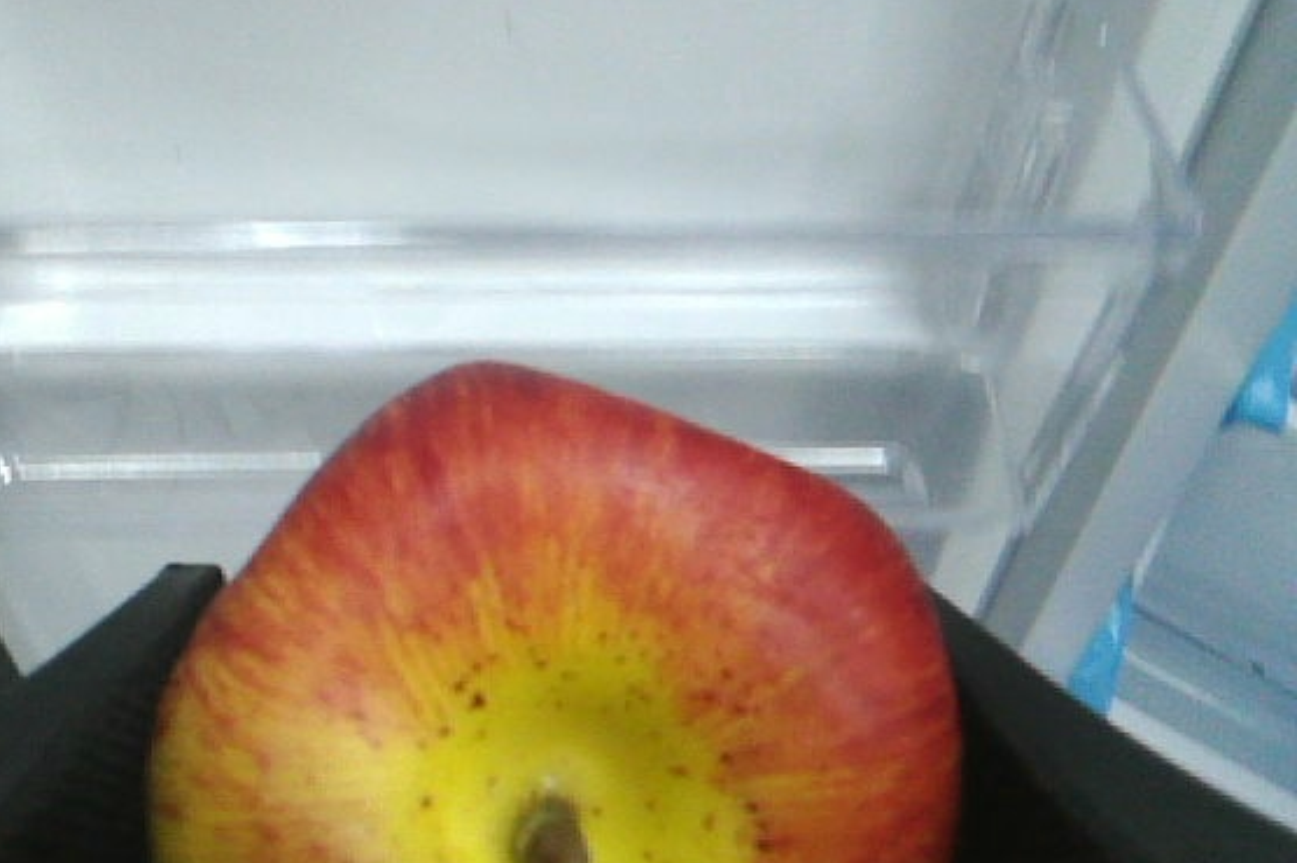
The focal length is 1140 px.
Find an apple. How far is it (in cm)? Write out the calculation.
Location: (575, 679)
Endpoints: (180, 662), (948, 662)
Apparent size = 948 - 180 = 768 px
True size ≈ 6.1 cm
Depth = focal length * true size / apparent size = 1140 * 6.1 / 768 = 9.1 cm
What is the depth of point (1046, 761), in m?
0.082
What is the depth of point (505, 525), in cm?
8.7
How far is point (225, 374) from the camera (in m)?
0.301
